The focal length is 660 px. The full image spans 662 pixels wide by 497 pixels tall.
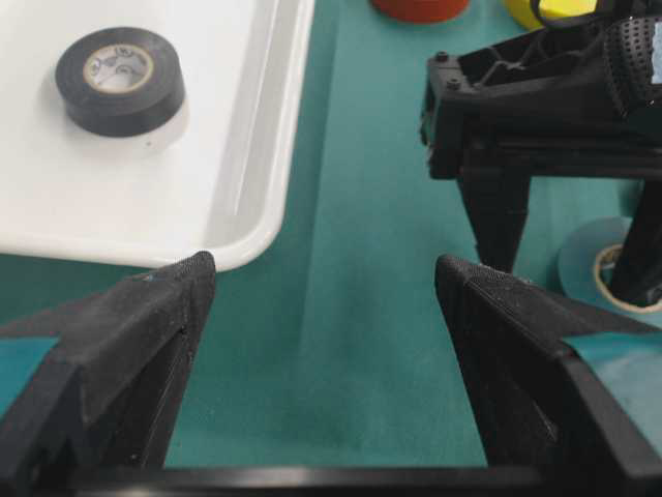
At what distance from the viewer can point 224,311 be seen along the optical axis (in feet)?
1.023

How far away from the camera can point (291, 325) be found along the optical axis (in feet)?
1.016

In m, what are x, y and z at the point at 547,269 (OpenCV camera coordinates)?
(0.114, 0.013, 0.331)

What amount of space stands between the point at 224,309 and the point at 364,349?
69 mm

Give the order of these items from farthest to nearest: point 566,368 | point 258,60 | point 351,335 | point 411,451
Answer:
point 258,60 → point 351,335 → point 411,451 → point 566,368

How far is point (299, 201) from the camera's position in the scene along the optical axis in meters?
0.347

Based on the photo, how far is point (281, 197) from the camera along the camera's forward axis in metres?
0.296

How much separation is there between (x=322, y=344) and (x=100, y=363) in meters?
0.210

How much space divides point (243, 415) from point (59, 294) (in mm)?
107

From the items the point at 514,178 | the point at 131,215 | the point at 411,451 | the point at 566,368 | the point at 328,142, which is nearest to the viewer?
the point at 566,368

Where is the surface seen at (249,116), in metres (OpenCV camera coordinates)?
(-0.041, -0.072, 0.374)

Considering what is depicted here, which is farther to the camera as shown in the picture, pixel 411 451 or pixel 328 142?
pixel 328 142

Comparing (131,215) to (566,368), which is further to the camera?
(131,215)

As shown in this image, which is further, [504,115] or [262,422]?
[262,422]

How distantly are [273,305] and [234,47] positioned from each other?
17.6 centimetres

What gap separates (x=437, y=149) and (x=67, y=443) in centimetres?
17.6

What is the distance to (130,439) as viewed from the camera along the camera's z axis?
4.95 inches

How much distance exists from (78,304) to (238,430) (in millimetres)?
177

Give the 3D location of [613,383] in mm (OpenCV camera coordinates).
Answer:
(40, 19, 89)

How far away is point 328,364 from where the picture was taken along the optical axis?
11.82 inches

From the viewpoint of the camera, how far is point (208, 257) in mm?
159

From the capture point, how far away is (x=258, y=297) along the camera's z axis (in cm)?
31.6

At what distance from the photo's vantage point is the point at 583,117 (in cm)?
20.3
